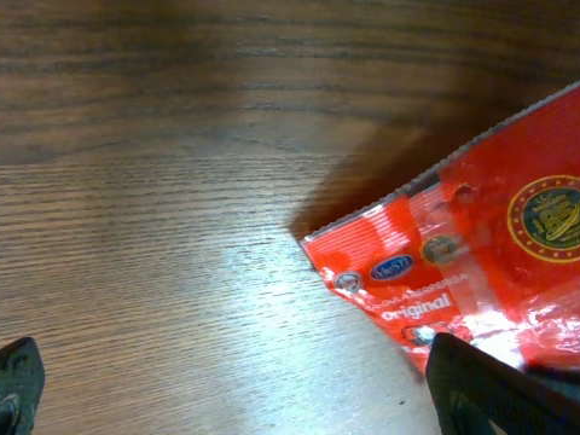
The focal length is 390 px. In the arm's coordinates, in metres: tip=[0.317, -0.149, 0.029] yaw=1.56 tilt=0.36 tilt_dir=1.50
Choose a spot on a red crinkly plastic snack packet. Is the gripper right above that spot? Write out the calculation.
Red crinkly plastic snack packet: pixel (480, 257)
Where the gripper would land: (190, 265)
Gap right in the image ≈ 0.090 m
Gap up in the image ≈ 0.004 m
Image right, in the arm's axes = (cos(yaw), sin(yaw)) = (cos(1.56), sin(1.56)) = (0.011, 1.000)
Image up, in the arm's axes = (-sin(yaw), cos(yaw)) = (-1.000, 0.011)
Move = gap right × image right + gap up × image up = 0.090 × (0.011, 1.000) + 0.004 × (-1.000, 0.011) = (-0.003, 0.090) m
New position = tip + move = (0.317, -0.149) + (-0.003, 0.090) = (0.314, -0.059) m
Distance to move = √((-0.003)² + 0.090²) = 0.090 m
Lined up (within 0.02 m)? 0.090 ≥ 0.02, so no
